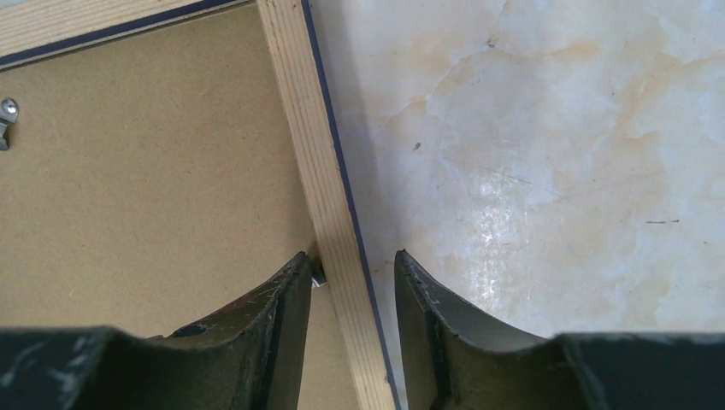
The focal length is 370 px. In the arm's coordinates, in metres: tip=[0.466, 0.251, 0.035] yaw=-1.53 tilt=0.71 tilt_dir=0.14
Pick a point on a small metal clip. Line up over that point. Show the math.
Small metal clip: pixel (6, 113)
Going straight down, the gripper lands at: (352, 258)
Error right in the picture ≈ -0.141 m
Error up in the picture ≈ 0.057 m
Picture right, in the arm's axes = (cos(yaw), sin(yaw)) = (cos(-1.53), sin(-1.53)) = (0.041, -0.999)
Picture up, in the arm's axes = (-sin(yaw), cos(yaw)) = (0.999, 0.041)
Move = error right * picture right + error up * picture up = -0.141 * (0.041, -0.999) + 0.057 * (0.999, 0.041) = (0.051, 0.143) m
New position = tip + move = (0.466, 0.251) + (0.051, 0.143) = (0.517, 0.394) m
Distance to move = sqrt(0.051^2 + 0.143^2) = 0.152 m
Lined up before the move (within 0.02 m)? 0.152 >= 0.02, so no
